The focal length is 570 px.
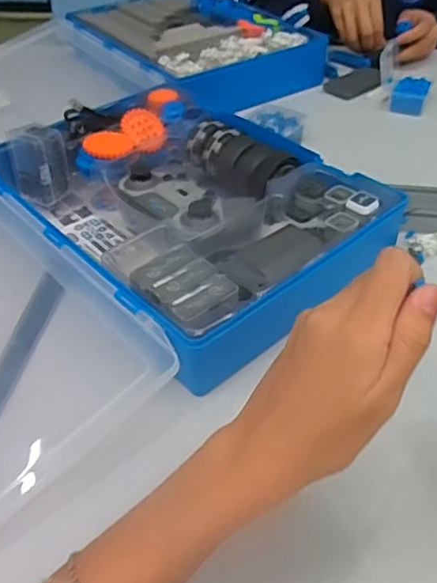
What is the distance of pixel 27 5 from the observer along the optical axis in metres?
2.33

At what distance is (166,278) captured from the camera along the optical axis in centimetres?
44.8

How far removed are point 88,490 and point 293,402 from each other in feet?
0.65

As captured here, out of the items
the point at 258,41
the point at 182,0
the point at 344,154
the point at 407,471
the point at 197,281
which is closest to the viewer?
the point at 407,471

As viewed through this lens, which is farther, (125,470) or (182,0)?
(182,0)

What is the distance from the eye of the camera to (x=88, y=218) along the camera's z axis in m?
0.61

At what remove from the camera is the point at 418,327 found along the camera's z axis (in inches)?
10.29

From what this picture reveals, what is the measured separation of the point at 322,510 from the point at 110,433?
0.15 m

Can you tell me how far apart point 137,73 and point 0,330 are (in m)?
0.40

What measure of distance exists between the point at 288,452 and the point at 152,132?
455 millimetres

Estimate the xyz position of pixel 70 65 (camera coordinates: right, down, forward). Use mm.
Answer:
(-273, -418, 1073)

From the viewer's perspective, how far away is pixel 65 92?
3.574ft

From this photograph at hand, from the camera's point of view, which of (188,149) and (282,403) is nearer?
(282,403)

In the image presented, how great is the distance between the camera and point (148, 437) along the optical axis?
419 mm

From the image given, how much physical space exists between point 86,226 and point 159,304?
0.22 m

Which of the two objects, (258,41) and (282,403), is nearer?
(282,403)

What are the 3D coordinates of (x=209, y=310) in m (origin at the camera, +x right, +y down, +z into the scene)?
(-0.006, 0.014, 0.424)

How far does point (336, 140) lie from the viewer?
2.443 feet

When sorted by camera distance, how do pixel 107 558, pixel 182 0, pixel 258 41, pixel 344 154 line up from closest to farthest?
pixel 107 558
pixel 344 154
pixel 258 41
pixel 182 0

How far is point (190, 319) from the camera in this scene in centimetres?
41.5

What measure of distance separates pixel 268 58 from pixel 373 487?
62.3 centimetres

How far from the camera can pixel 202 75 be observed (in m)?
0.75

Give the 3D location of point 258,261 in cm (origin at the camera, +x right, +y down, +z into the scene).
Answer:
(3.5, -2.6, 49.8)
